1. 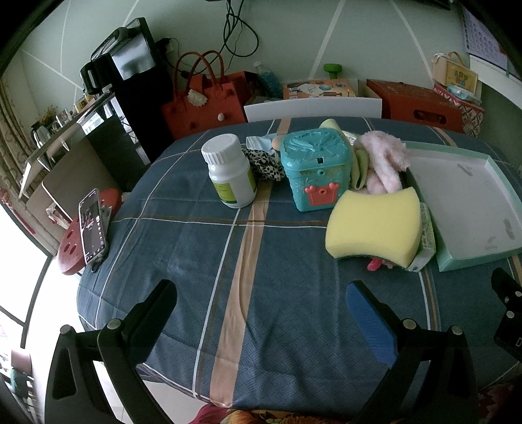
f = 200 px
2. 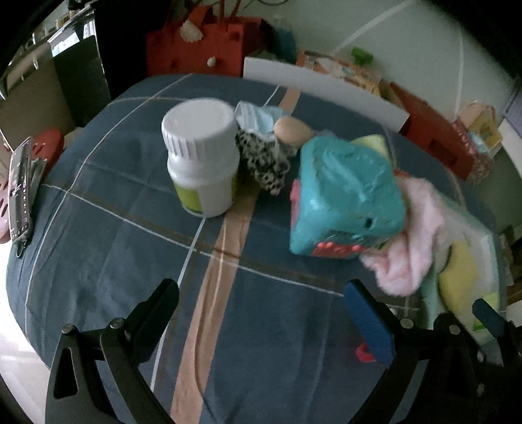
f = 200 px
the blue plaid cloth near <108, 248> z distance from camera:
6 in
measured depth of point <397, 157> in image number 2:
11 in
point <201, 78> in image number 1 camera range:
19 in
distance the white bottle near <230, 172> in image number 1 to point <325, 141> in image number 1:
5 in
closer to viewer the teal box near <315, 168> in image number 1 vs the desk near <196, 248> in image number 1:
the teal box
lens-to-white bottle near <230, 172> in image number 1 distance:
10 in
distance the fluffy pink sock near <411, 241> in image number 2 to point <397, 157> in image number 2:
8 in
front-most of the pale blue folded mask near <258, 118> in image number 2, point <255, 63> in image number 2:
the pale blue folded mask near <258, 118> in image number 2
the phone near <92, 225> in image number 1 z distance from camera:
12 in
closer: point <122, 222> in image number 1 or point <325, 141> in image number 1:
point <325, 141> in image number 1
